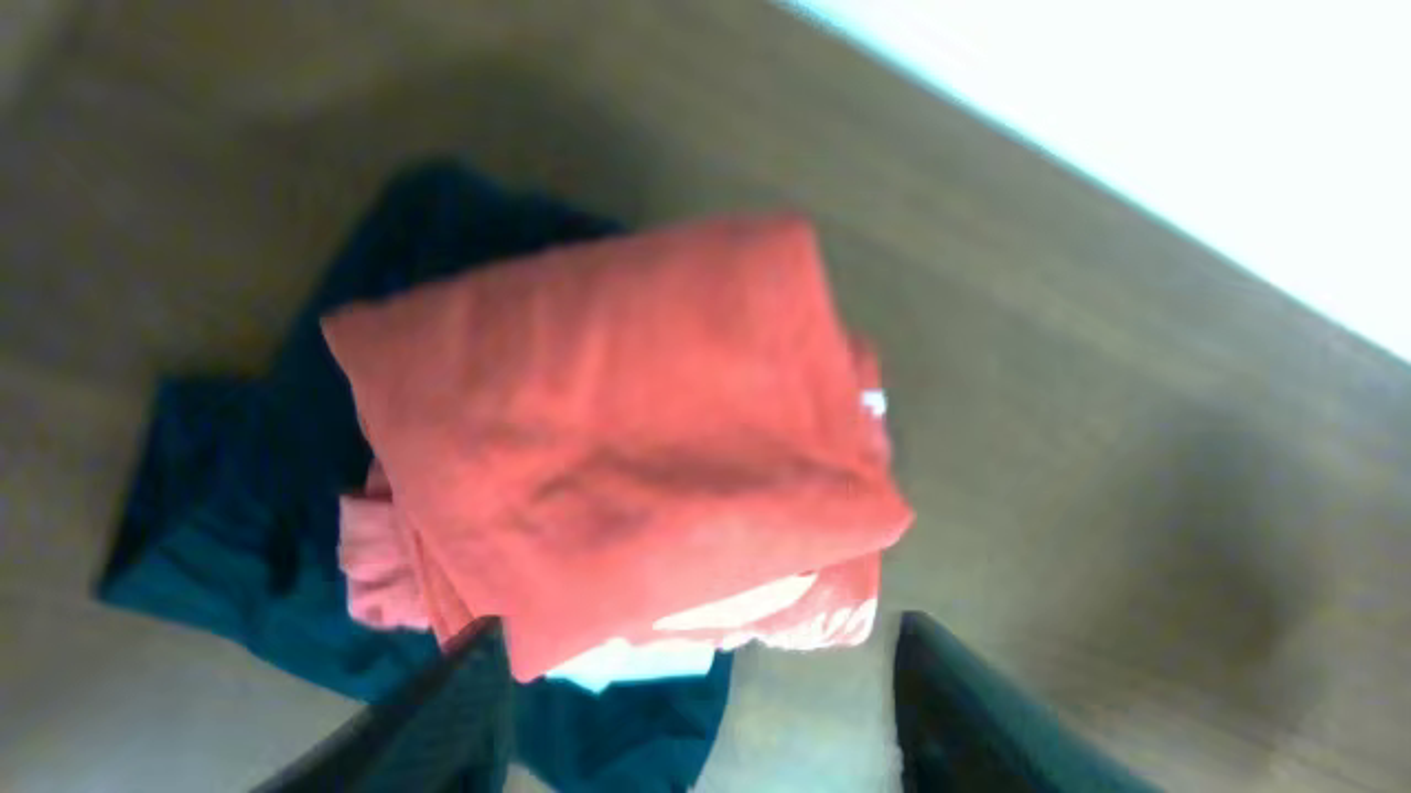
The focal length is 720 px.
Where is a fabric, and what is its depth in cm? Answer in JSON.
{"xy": [625, 439], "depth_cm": 30.5}
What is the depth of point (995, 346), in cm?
54.6
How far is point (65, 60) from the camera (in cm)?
38.0
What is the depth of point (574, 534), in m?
0.29
